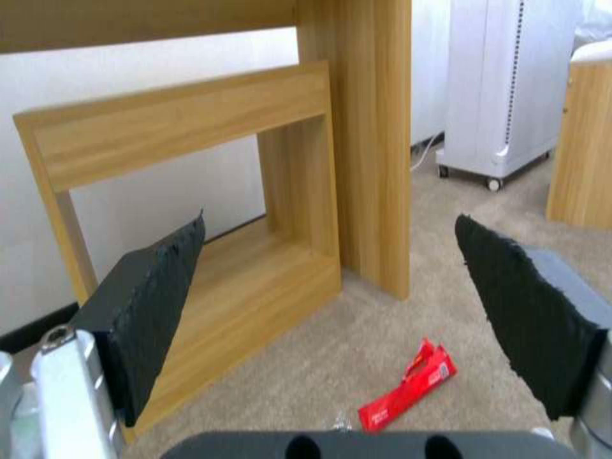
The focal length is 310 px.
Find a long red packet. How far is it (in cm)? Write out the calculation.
Location: (432, 367)
Endpoints: (359, 416), (445, 351)
Size in the image = sqrt((445 - 359)^2 + (416 - 351)^2) = 108 px
Actual size: about 21.0 cm
Depth = focal length * actual size / size in the image = 310 * 21.0 / 108 = 60.3 cm
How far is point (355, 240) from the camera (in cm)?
91.0
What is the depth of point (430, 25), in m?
1.713
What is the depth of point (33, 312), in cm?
86.8
